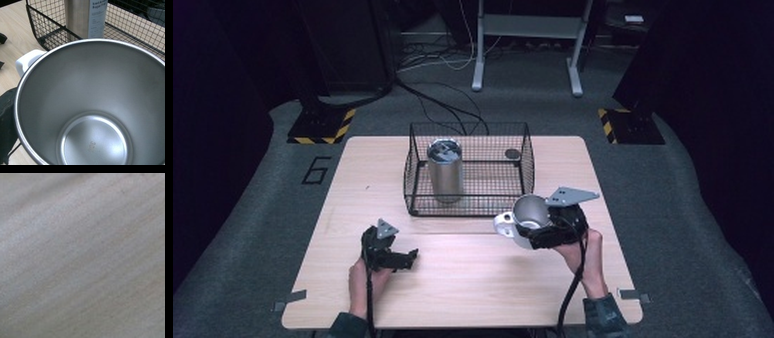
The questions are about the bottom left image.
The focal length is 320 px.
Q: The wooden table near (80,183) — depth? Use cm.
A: About 11.7 centimeters
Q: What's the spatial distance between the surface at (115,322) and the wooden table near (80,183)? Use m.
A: About 0.052 meters
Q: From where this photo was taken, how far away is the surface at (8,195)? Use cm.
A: About 11.5 centimeters
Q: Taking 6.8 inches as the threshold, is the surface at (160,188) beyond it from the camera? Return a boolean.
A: False
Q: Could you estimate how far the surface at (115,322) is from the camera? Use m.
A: About 0.101 meters
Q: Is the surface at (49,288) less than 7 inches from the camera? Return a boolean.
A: True
